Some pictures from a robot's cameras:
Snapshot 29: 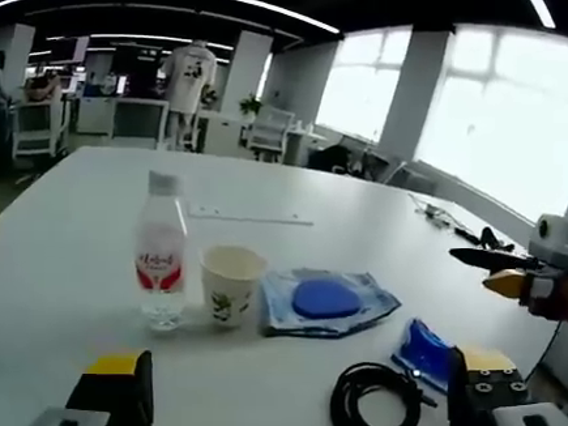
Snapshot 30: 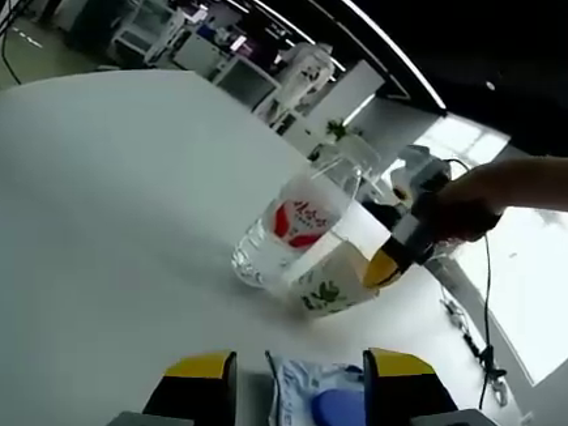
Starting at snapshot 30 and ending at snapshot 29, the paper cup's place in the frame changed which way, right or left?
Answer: left
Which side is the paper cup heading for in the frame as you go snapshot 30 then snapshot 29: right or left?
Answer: left
